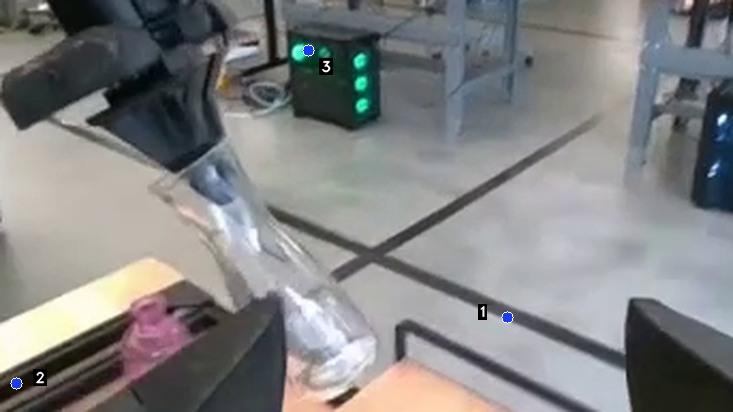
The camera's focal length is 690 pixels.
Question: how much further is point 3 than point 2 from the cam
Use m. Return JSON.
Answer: {"value_m": 3.05}

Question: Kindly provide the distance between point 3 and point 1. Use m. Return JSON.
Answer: {"value_m": 2.09}

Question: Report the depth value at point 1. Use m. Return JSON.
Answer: {"value_m": 2.20}

